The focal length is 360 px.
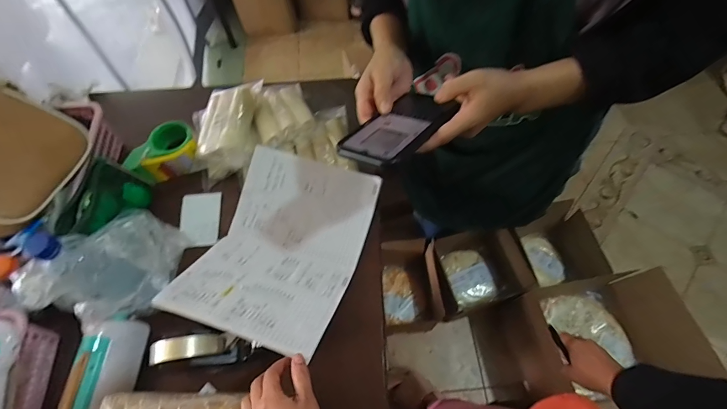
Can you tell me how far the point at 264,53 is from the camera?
190.9 cm

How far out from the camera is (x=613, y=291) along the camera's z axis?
3.310ft

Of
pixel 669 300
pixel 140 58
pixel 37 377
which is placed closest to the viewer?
pixel 37 377

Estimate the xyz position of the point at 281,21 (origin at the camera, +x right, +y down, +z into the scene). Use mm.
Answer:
(-430, -957, 1869)

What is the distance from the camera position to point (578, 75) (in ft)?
1.347

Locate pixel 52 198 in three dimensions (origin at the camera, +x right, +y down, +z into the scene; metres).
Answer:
(-0.485, -0.009, 0.559)

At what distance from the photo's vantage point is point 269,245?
0.636 meters

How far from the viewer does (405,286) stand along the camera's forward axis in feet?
3.941

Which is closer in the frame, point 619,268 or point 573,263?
point 573,263

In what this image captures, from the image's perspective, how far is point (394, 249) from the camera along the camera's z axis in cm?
120.8

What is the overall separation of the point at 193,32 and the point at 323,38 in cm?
64.4

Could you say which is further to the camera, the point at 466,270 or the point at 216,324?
the point at 466,270

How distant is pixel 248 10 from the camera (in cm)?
180.3

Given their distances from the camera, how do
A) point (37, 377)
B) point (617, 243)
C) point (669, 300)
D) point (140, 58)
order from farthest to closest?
point (140, 58) → point (617, 243) → point (669, 300) → point (37, 377)

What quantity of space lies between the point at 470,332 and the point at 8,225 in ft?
4.053

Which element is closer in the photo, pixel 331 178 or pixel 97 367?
pixel 97 367

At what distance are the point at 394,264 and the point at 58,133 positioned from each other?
3.054 feet

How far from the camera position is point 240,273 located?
22.86 inches

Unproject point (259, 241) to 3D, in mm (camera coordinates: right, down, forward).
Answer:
(-186, 67, 642)

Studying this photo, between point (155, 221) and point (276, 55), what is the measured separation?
1.570 m

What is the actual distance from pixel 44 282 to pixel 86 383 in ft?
0.496

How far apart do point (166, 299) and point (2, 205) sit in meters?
0.268

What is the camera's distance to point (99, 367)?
1.661ft
